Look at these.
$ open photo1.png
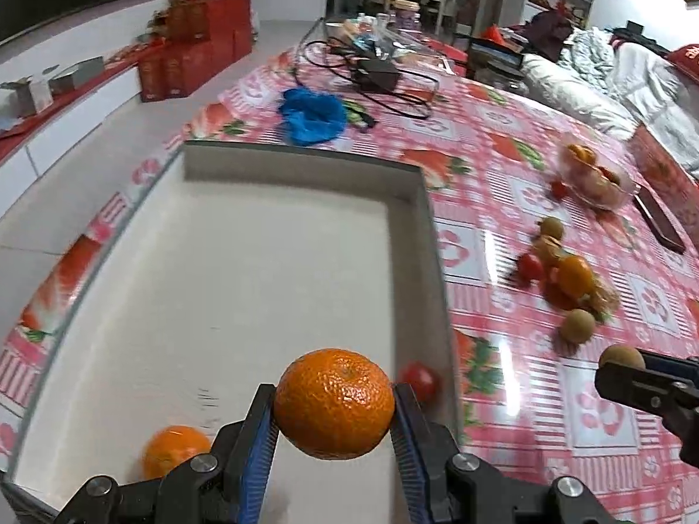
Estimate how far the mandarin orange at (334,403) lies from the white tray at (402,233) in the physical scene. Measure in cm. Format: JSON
{"answer_cm": 20.1}
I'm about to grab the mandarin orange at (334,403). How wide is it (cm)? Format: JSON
{"answer_cm": 3.5}
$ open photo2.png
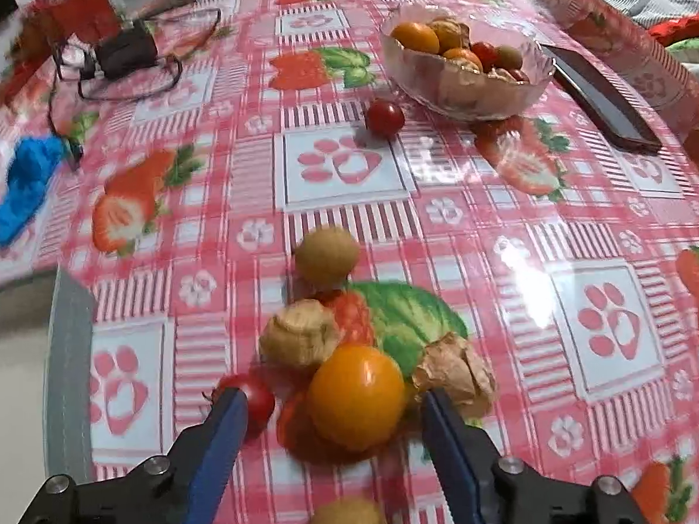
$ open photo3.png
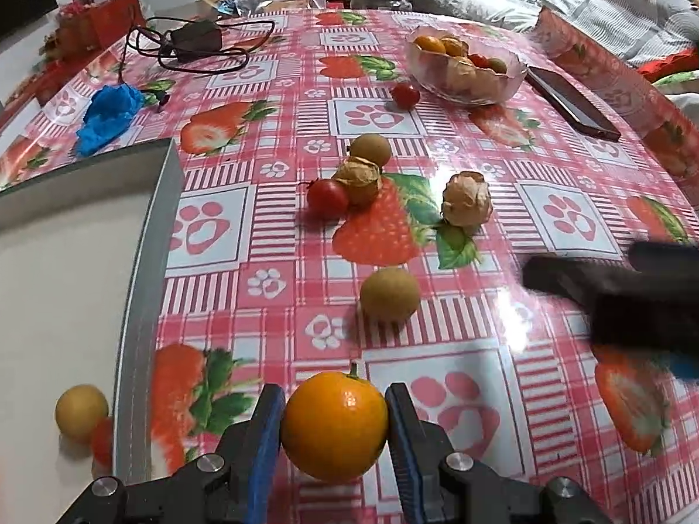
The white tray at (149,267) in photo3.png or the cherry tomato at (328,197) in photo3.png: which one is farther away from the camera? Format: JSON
{"answer": "cherry tomato"}
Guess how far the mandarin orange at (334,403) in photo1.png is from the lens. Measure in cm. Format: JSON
{"answer_cm": 9.7}
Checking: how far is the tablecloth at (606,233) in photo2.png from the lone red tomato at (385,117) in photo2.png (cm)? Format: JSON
{"answer_cm": 15.1}
